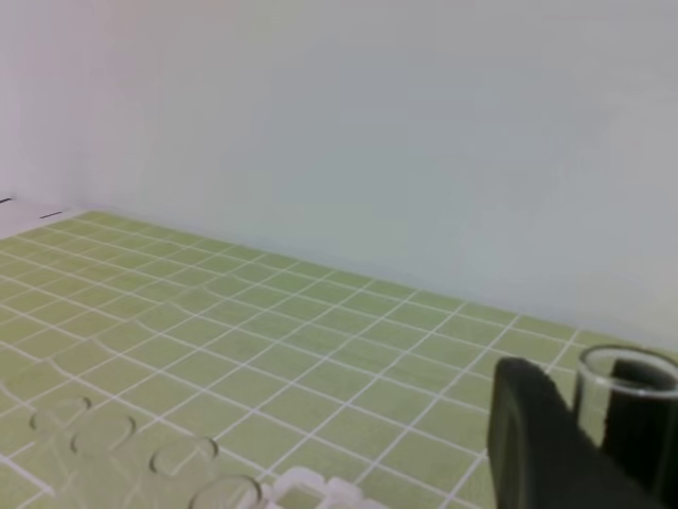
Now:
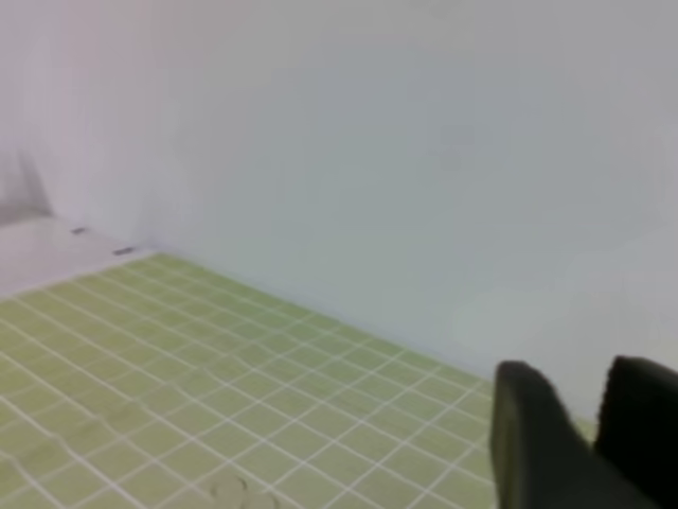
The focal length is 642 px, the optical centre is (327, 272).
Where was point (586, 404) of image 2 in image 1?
[593, 313]
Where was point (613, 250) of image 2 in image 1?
[613, 115]
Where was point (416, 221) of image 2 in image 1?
[374, 121]
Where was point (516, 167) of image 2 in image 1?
[486, 29]
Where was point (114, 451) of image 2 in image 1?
[12, 420]
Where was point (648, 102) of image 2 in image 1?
out of view
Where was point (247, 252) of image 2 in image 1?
[187, 194]
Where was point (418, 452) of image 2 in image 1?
[396, 384]
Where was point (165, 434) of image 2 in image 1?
[79, 395]
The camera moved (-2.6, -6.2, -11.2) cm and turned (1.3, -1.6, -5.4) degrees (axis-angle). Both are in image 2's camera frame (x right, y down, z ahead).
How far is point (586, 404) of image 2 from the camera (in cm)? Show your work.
Match in image 1: (593, 313)
Lens distortion: small
Corrected for the turn = (593, 313) rotated by (-1.3, 1.6, 5.4) degrees = (609, 354)
Shift in y = 354 - 404 = -50 px
Pixels from centre = 354 - 272 = 82 px
Depth = (focal length · move down - pixels from centre · move ahead) / shift = (642 · (-6.2) - 82 · (-11.2)) / (-50) = (-3980.4 - (-918.4)) / (-50) = -3062 / (-50) = 61.2 cm
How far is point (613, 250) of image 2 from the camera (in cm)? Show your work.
Match in image 1: (613, 115)
Lens distortion: small
Corrected for the turn = (613, 115) rotated by (-1.3, 1.6, 5.4) degrees = (646, 157)
Shift in y = 157 - 250 = -93 px
Pixels from centre = 157 - 272 = -115 px
Depth = (focal length · move down - pixels from centre · move ahead) / shift = (642 · (-6.2) - (-115) · (-11.2)) / (-93) = (-3980.4 - 1288) / (-93) = -5268.4 / (-93) = 56.6 cm
